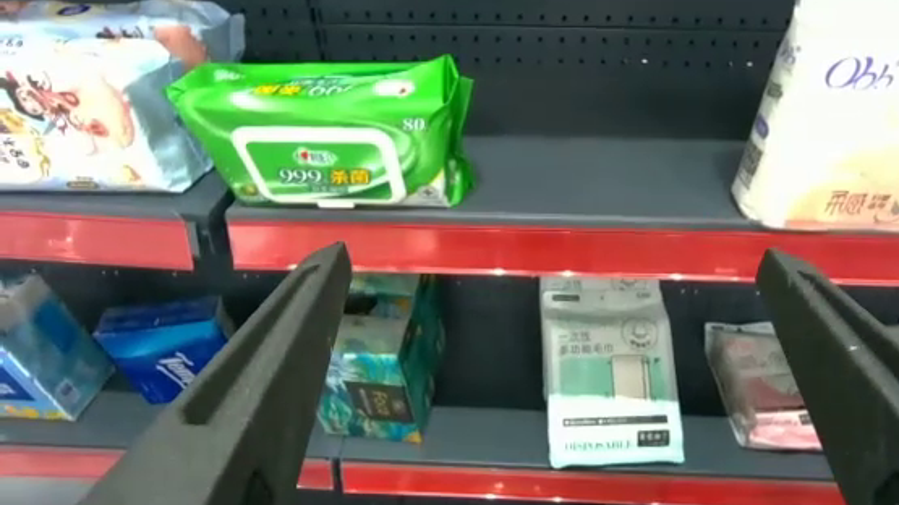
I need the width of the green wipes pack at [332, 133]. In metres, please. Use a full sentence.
The breadth of the green wipes pack at [332, 133] is about 0.103 metres.
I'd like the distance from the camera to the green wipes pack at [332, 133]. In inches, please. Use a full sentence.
Relative to the camera, the green wipes pack at [332, 133] sits at a depth of 14.3 inches.
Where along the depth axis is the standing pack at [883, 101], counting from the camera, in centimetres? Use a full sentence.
The estimated depth of the standing pack at [883, 101] from the camera is 34.8 centimetres.
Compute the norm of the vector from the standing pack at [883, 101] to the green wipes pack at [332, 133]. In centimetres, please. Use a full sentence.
The vector from the standing pack at [883, 101] to the green wipes pack at [332, 133] has a length of 36.3 centimetres.
